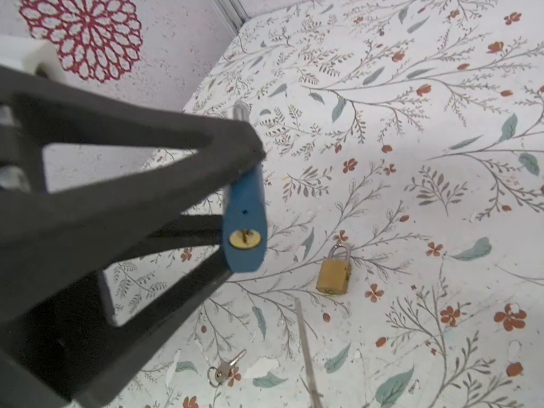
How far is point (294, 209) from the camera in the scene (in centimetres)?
36.4

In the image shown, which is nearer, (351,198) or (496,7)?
(351,198)

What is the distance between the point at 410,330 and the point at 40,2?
2.162 feet

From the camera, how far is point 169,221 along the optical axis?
0.329 feet

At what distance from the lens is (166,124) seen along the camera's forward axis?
4.55 inches

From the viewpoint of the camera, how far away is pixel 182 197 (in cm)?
10.0

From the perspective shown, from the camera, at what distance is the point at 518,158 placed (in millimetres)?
253

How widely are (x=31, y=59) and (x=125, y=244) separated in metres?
0.110

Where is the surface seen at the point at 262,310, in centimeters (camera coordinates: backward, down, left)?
(-31.3, 8.9, 0.6)

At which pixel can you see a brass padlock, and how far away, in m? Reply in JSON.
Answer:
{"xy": [334, 277], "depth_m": 0.277}

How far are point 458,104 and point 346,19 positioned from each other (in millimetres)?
273

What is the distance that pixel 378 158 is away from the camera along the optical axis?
0.337 metres

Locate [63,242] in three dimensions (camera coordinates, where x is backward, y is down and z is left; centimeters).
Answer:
(-8.0, 0.8, 4.2)

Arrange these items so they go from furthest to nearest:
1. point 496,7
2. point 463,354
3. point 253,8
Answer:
1. point 253,8
2. point 496,7
3. point 463,354

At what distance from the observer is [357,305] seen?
263mm

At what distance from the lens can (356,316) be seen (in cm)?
25.8

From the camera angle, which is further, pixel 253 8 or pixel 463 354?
pixel 253 8

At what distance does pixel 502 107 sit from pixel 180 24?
0.629 m

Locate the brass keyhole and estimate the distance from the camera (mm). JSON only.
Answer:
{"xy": [243, 237], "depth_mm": 125}

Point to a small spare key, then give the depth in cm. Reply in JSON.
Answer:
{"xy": [225, 370], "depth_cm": 30.0}
